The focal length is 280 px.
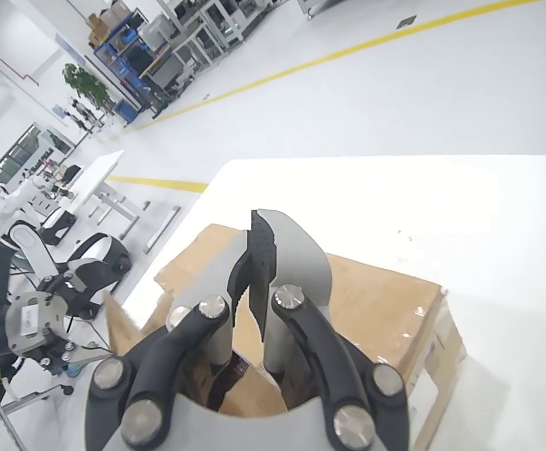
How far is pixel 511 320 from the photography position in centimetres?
28.4

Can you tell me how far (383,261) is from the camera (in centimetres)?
40.4

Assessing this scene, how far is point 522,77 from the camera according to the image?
1.190m

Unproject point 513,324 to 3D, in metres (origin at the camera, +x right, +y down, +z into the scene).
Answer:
(0.243, 0.100, 0.281)

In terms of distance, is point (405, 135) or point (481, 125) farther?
point (405, 135)

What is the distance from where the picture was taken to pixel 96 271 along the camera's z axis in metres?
0.364

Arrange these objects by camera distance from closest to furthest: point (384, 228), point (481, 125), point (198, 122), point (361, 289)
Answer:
point (361, 289), point (384, 228), point (481, 125), point (198, 122)

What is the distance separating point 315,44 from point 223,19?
279.4cm

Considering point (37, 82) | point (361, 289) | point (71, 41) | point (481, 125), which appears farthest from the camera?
point (37, 82)

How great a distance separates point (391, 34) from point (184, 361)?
253.3 centimetres

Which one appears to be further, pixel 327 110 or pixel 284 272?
pixel 327 110

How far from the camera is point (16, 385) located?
2.055 meters

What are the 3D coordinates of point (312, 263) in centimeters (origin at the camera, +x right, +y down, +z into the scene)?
(1.3, 1.4, 10.0)

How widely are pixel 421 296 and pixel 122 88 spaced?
6.651m

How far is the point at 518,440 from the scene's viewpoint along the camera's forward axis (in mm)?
229

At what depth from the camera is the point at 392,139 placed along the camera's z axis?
1.417m

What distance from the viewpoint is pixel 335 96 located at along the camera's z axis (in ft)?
6.447

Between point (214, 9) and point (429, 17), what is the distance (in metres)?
3.981

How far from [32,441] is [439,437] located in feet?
8.288

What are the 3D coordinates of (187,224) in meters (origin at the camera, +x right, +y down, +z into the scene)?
(-0.259, -0.001, 0.809)

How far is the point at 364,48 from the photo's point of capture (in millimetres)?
2117

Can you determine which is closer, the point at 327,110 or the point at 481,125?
the point at 481,125

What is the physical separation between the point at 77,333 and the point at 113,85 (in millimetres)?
5165
